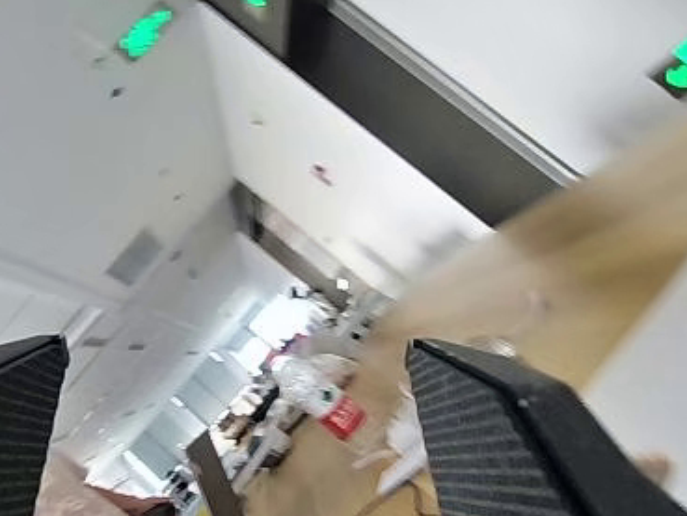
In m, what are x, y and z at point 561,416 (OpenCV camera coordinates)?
(0.025, 0.019, 0.070)

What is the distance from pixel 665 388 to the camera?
395mm

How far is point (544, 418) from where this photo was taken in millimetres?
69

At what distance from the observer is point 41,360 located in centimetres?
8.4

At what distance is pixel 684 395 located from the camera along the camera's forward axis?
1.229 ft

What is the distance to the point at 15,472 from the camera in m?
0.073

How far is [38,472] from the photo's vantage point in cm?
8.0

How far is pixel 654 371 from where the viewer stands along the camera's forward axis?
421 mm

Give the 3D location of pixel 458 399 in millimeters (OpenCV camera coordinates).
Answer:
(17, 21, 84)

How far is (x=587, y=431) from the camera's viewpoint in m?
0.069

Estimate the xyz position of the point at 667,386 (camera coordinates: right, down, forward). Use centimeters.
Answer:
(20.5, 8.5, 39.5)

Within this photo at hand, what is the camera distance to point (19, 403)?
7.5 centimetres
